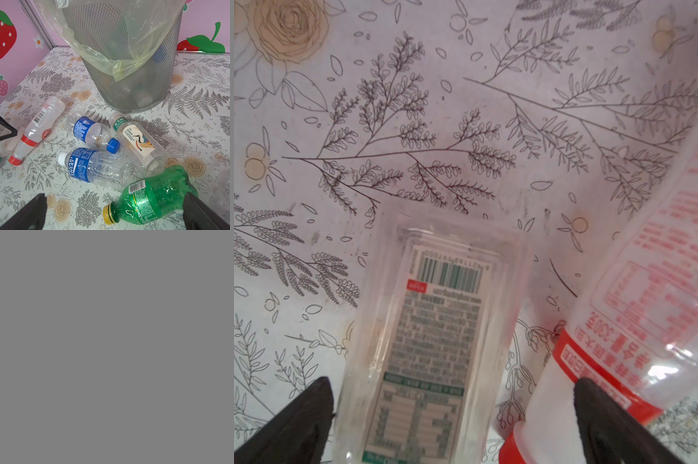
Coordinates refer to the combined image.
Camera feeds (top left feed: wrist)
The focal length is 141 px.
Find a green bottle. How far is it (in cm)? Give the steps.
Position in the image: (151, 201)
Edges: (104, 219), (190, 181)
Span in the image = √((190 − 104)² + (219 − 181)²) = 94 px
Actual span ≈ 15.5 cm
Depth = focal length × actual span ÷ span in the image = 141 × 15.5 ÷ 94 = 23.2 cm
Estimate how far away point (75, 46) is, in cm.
23.4
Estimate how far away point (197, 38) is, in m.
0.445
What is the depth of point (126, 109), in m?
0.375
